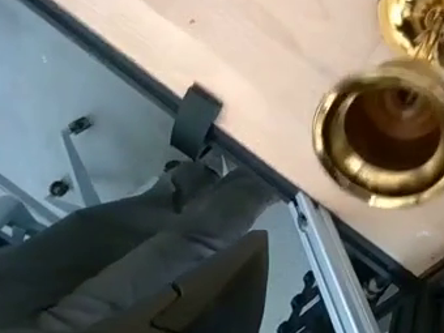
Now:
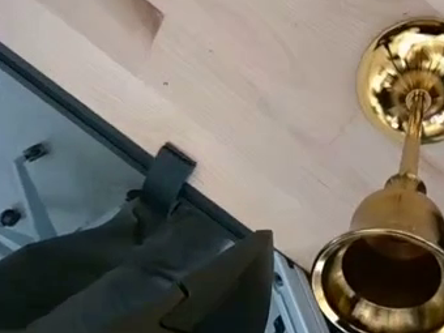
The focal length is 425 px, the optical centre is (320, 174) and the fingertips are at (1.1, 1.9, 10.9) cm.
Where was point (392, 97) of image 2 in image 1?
[413, 25]
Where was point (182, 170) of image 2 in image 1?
[209, 111]
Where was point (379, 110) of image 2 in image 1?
[399, 37]
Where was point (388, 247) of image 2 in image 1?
[394, 126]
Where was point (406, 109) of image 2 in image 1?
[427, 32]
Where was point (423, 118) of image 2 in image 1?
[443, 39]
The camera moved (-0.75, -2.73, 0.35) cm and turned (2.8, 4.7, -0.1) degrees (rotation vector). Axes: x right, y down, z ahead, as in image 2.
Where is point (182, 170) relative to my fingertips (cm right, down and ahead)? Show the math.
In image 1: (209, 111)
Lens distortion: small
Without the rotation = (209, 111) rotated by (-2.8, -4.7, 0.1) degrees = (172, 131)
Disparity in y = 131 - 170 = -39 px
Pixels from centre = 131 - 174 = -43 px
Depth = (focal length × move down - pixels from centre × move ahead) / disparity = (425 × (-2.73) - (-43) × 0.35) / (-39) = (-1160.25 - (-15.05)) / (-39) = -1145.2 / (-39) = 29.4 cm
Right of the camera = (x - centre x) × depth / focal length = (182 - 320) × 29.4 / 425 = -9.5 cm
Down from the camera = (y - centre y) × depth / focal length = (170 - 174) × 29.4 / 425 = -0.3 cm
Offset = (right, down, depth) - fingertips = (-9.5, -0.3, 29.4) - (1.1, 1.9, 10.9) = (-10.6, -2.2, 18.5) cm
Would closing now pinch that exact spot? no
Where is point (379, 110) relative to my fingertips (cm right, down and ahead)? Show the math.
In image 1: (399, 37)
Lens distortion: small
Without the rotation = (399, 37) rotated by (-2.8, -4.7, 0.1) degrees = (363, 61)
Disparity in y = 61 - 110 = -49 px
Pixels from centre = 61 - 174 = -113 px
Depth = (focal length × move down - pixels from centre × move ahead) / disparity = (425 × (-2.73) - (-113) × 0.35) / (-49) = (-1160.25 - (-39.55)) / (-49) = -1120.7 / (-49) = 22.9 cm
Right of the camera = (x - centre x) × depth / focal length = (379 - 320) × 22.9 / 425 = 3.2 cm
Down from the camera = (y - centre y) × depth / focal length = (110 - 174) × 22.9 / 425 = -3.4 cm
Offset = (right, down, depth) - fingertips = (3.2, -3.4, 22.9) - (1.1, 1.9, 10.9) = (2.1, -5.3, 12.0) cm
Would closing now pinch that exact spot? no
